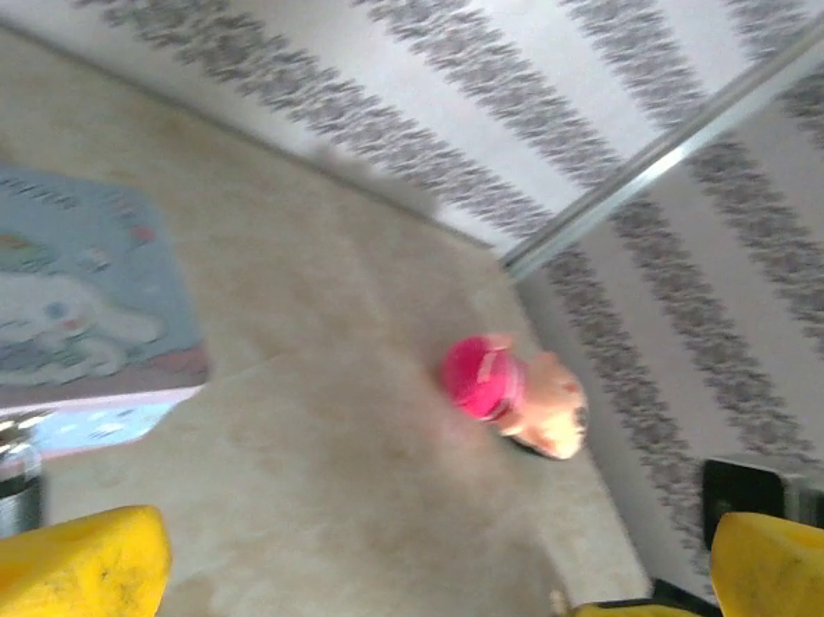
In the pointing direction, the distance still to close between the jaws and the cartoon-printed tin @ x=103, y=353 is 0.152 m.
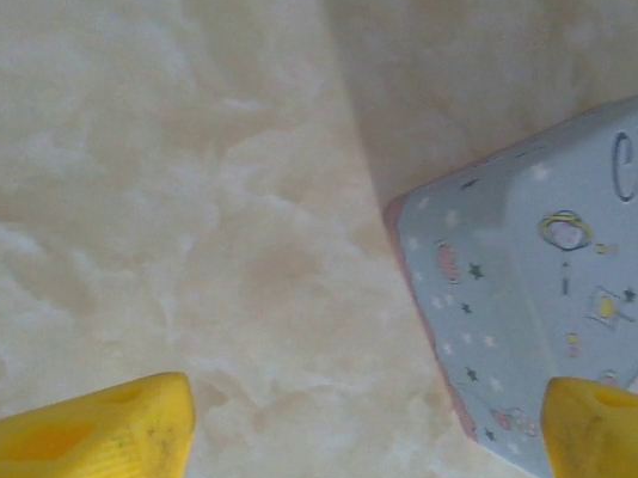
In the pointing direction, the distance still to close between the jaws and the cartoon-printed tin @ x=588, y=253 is 0.063 m.
